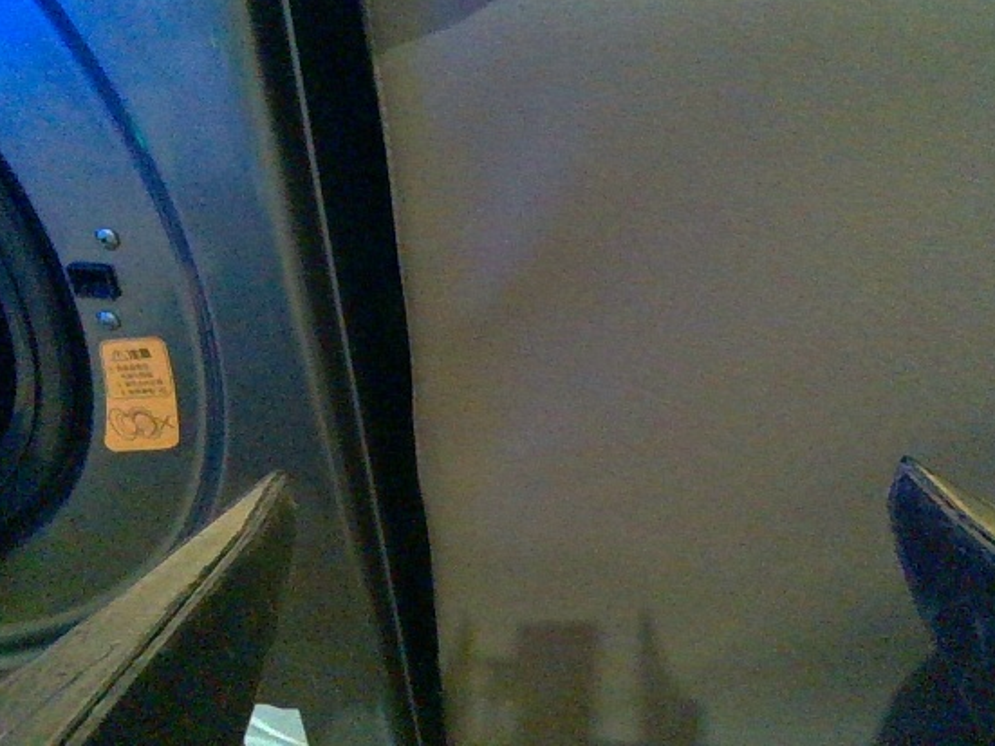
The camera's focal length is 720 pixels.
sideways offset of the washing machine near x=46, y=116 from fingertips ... Left by 177 millimetres
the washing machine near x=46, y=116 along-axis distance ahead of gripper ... 180 millimetres
